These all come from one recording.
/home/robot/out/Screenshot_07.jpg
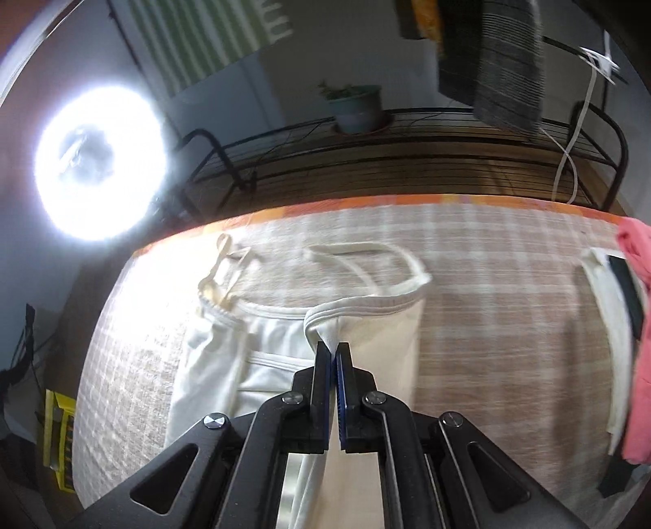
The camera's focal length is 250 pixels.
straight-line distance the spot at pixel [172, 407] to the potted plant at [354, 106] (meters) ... 0.688
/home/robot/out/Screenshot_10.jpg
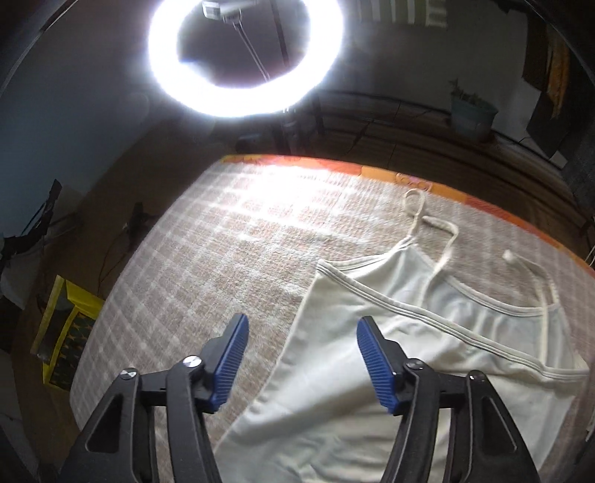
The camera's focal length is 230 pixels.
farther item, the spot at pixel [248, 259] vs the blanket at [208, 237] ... blanket at [208, 237]
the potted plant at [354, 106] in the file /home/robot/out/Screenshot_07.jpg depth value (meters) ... 0.521
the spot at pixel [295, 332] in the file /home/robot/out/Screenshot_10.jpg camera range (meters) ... 0.194
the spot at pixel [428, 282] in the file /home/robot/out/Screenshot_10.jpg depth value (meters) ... 0.189
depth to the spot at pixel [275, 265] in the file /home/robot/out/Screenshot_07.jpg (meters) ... 0.270
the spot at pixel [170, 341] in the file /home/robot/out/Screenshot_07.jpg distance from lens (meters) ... 0.257
